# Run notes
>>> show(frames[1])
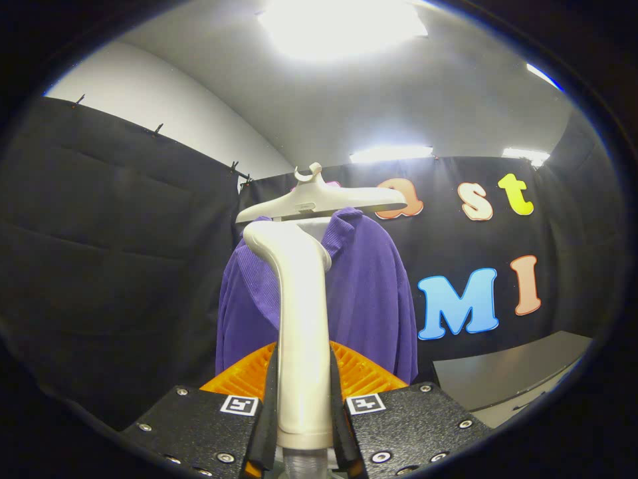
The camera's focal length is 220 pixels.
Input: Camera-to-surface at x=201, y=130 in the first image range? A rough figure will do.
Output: 1422 millimetres
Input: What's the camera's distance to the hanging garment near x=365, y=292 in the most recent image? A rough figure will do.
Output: 311 millimetres
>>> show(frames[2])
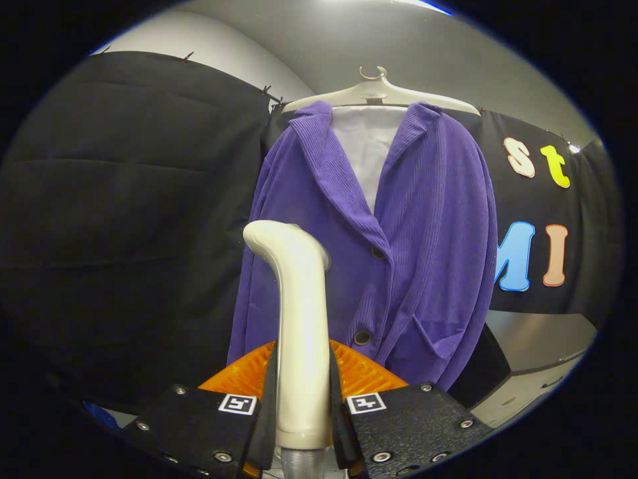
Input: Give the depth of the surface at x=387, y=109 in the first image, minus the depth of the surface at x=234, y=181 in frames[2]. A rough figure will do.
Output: 1155 millimetres
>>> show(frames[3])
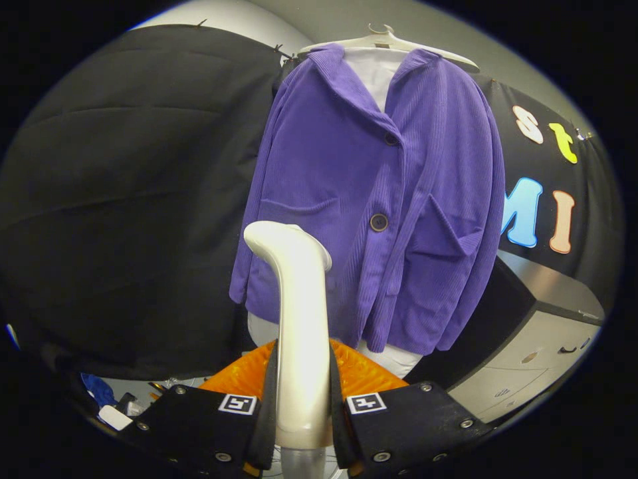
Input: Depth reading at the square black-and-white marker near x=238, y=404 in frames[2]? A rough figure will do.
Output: 51 millimetres
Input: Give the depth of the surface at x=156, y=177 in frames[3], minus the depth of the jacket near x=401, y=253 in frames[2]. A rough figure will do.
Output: 302 millimetres
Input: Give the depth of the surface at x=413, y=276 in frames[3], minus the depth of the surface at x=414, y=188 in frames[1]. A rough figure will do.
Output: -722 millimetres
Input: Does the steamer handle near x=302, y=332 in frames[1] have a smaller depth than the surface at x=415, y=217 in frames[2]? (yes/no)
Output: Yes
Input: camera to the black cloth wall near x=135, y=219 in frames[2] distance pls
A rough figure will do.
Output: 495 millimetres
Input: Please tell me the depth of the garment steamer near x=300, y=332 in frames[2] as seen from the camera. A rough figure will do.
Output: 105 millimetres
